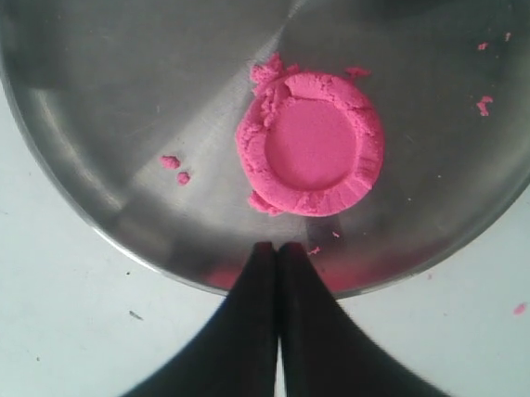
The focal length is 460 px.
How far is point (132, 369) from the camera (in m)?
0.24
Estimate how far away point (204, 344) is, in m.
0.07
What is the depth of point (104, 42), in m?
0.22
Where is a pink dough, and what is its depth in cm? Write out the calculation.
Location: (310, 134)
Endpoints: (239, 125), (382, 161)
Apparent span = √((382 − 239)² + (161 − 125)²) = 147 px
Real span ≈ 6.2 cm
Depth = focal length × real span ÷ apparent span = 460 × 6.2 ÷ 147 = 19.4 cm
